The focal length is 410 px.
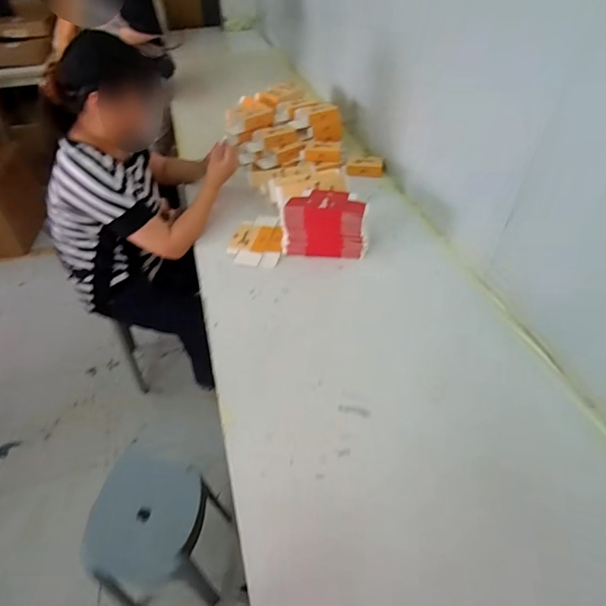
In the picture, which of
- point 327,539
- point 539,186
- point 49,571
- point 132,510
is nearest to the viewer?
point 327,539

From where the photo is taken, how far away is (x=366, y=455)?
2.469 feet

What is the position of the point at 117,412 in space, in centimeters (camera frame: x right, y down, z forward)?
(-74.4, 43.8, 164.2)

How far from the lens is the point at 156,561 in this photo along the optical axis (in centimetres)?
89.9

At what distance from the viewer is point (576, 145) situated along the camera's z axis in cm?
78.2

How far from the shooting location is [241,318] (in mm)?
1002

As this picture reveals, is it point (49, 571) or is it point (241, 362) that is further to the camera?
point (49, 571)

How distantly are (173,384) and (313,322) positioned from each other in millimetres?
968

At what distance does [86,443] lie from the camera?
1.558 metres

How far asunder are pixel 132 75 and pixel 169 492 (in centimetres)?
105.2

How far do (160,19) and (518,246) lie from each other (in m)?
1.940

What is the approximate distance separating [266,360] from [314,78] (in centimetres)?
152.1

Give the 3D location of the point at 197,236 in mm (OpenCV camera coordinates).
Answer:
(-310, -197, 1201)

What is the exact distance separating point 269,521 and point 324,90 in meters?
1.735

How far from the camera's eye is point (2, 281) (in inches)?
82.76

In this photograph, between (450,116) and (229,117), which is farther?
(229,117)

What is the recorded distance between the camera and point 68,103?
1.061 meters

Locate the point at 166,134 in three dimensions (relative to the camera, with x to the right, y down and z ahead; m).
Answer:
(-0.689, -0.851, 2.041)

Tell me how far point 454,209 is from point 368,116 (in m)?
0.628

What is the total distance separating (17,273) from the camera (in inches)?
85.32

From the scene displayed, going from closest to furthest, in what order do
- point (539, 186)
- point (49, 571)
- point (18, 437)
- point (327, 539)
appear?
1. point (327, 539)
2. point (539, 186)
3. point (49, 571)
4. point (18, 437)

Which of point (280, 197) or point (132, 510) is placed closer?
point (132, 510)

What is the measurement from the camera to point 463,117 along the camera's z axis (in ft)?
3.608
